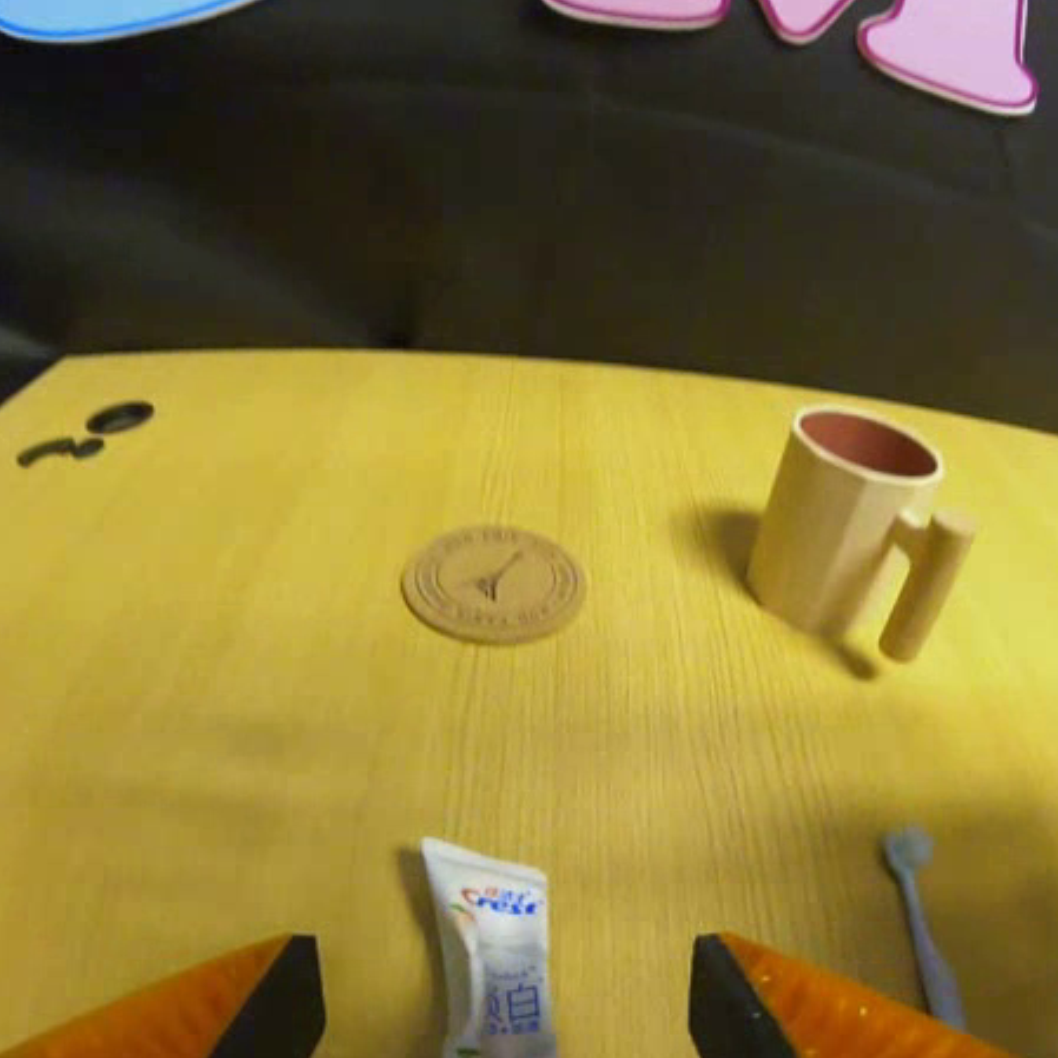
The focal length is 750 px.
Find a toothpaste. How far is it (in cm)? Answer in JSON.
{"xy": [491, 898], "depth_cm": 22.8}
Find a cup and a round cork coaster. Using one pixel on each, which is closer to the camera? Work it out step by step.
Cup: pixel (828, 486), depth ≈ 31.1 cm
Round cork coaster: pixel (491, 580), depth ≈ 37.4 cm
Comparison: 31.1 < 37.4
Closer: cup
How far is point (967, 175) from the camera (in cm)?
38.8
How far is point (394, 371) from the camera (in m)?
0.554
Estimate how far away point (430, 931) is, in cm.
23.2
